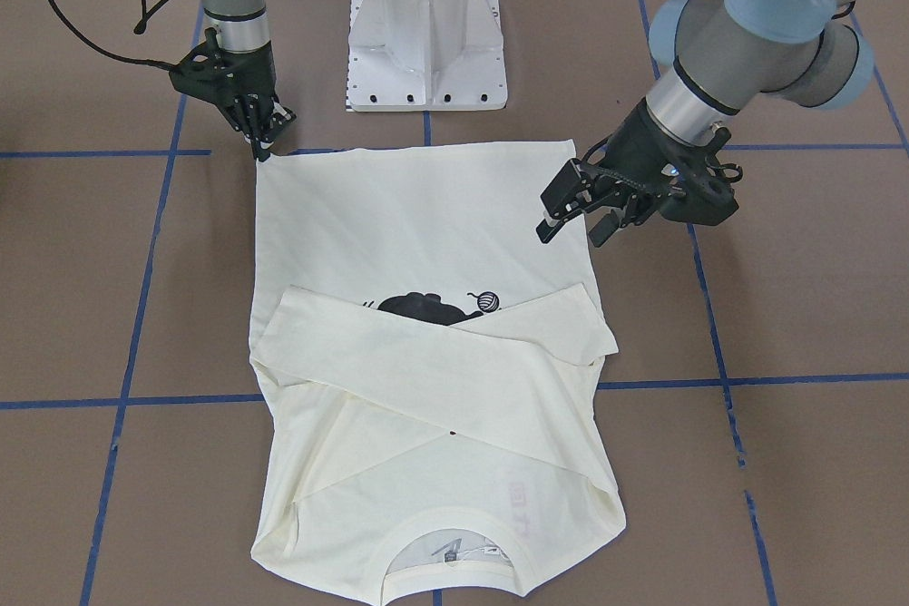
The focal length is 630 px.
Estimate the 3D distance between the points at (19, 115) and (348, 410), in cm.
72.6
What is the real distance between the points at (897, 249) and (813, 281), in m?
0.161
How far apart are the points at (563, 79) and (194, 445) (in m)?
0.812
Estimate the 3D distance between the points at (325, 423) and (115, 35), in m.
0.794
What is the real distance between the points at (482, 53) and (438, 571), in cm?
81.7
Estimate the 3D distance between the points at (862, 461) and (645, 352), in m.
0.306
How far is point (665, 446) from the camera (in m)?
0.816
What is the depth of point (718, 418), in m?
0.842
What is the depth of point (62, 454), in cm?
78.2
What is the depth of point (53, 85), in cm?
101.5
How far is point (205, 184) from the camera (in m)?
0.957
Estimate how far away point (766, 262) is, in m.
0.939
